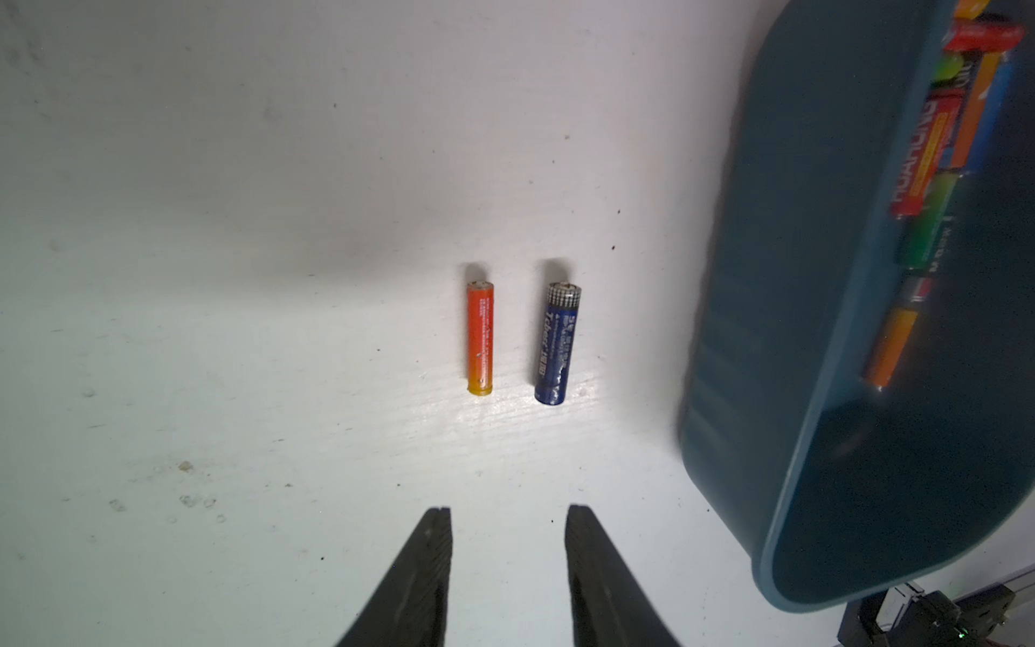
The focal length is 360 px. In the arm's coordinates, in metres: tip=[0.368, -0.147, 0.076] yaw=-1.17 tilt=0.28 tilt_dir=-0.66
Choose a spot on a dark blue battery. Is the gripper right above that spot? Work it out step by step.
Dark blue battery: at (557, 344)
Spot straight below the gripper: (475, 393)
Offset right in the picture ~ 0.032 m
Offset up in the picture ~ 0.024 m
Picture right, in the arm's axes = (cos(yaw), sin(yaw)) = (cos(-1.17), sin(-1.17)) = (0.390, -0.921)
Picture up, in the arm's axes = (-sin(yaw), cos(yaw)) = (0.921, 0.390)
Move = offset right * picture right + offset up * picture up = 0.032 * (0.390, -0.921) + 0.024 * (0.921, 0.390) = (0.035, -0.020) m
Goal = tip + move = (0.368, -0.147) + (0.035, -0.020) = (0.403, -0.167) m
Distance to move = sqrt(0.035**2 + (-0.020)**2) = 0.040 m
Lined up (within 0.02 m)? 0.040 >= 0.02, so no
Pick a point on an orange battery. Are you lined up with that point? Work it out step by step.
Orange battery: at (480, 338)
Spot straight below the gripper: (475, 393)
Offset right in the picture ~ 0.002 m
Offset up in the picture ~ 0.027 m
Picture right, in the arm's axes = (cos(yaw), sin(yaw)) = (cos(-1.17), sin(-1.17)) = (0.390, -0.921)
Picture up, in the arm's axes = (-sin(yaw), cos(yaw)) = (0.921, 0.390)
Move = offset right * picture right + offset up * picture up = 0.002 * (0.390, -0.921) + 0.027 * (0.921, 0.390) = (0.026, 0.009) m
Goal = tip + move = (0.368, -0.147) + (0.026, 0.009) = (0.394, -0.138) m
Distance to move = sqrt(0.026**2 + 0.009**2) = 0.028 m
Lined up (within 0.02 m)? 0.028 >= 0.02, so no
